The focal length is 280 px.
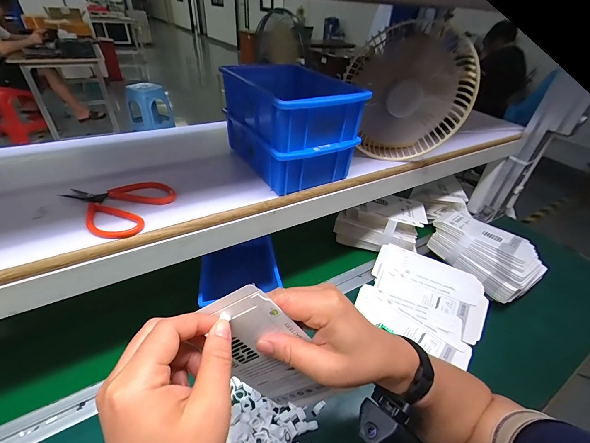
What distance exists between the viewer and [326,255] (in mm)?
651

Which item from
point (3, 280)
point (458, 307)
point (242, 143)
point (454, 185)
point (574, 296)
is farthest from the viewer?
point (454, 185)

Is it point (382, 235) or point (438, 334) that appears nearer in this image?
point (438, 334)

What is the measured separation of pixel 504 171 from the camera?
0.716 meters

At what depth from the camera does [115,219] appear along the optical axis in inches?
12.52

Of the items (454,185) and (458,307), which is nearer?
(458,307)

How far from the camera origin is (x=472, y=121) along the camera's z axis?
74.2cm

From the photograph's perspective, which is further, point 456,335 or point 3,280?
point 456,335

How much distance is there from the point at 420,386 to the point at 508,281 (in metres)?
0.369

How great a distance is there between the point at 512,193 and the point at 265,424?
0.790m

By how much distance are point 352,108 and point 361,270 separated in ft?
1.151

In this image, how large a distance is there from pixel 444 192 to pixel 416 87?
1.124 ft

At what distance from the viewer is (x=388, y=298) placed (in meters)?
0.522

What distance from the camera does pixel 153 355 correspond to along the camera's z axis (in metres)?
0.169

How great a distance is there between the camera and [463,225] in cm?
58.2

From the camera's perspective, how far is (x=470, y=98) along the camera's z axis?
16.53 inches

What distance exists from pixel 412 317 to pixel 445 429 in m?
0.205

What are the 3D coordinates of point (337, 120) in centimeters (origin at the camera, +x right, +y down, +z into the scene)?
(5.3, -12.6, 35.3)

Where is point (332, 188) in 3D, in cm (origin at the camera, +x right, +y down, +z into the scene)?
(5.6, -4.8, 41.4)

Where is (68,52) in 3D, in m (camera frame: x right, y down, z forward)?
(-1.616, -1.210, 2.017)

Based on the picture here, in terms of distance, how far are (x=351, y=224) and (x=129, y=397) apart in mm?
530

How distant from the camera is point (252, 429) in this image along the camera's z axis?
34.9cm

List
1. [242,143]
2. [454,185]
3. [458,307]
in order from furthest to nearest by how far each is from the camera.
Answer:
1. [454,185]
2. [458,307]
3. [242,143]
